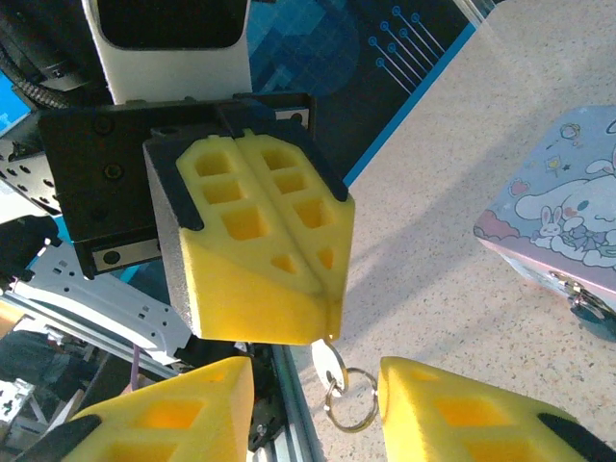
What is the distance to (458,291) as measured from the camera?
38.1 cm

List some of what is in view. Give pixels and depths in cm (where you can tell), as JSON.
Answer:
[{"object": "small ring", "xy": [353, 405]}, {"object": "key", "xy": [329, 362]}, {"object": "padlock", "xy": [594, 316], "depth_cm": 24.1}]

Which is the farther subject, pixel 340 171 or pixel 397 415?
pixel 340 171

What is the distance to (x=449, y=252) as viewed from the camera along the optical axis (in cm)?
42.5

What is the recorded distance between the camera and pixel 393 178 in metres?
0.635

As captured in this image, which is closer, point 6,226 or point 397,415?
point 397,415

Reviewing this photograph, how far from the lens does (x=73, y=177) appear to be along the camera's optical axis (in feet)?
0.382

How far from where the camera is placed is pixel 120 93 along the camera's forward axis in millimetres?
127

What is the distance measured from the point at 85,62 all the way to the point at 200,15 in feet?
0.270

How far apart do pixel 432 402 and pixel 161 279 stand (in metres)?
0.803

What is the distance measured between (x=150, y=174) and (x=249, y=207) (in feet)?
0.101

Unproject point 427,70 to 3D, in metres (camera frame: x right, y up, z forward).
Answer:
(0.255, 0.353, 0.806)

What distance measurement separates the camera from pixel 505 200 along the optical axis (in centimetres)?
29.5

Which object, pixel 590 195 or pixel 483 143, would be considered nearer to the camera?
pixel 590 195

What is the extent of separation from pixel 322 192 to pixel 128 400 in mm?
69

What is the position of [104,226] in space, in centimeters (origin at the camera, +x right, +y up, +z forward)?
(-7.1, 0.3, 13.0)

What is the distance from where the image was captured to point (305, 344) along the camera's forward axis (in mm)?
92

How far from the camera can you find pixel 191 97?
0.137 m
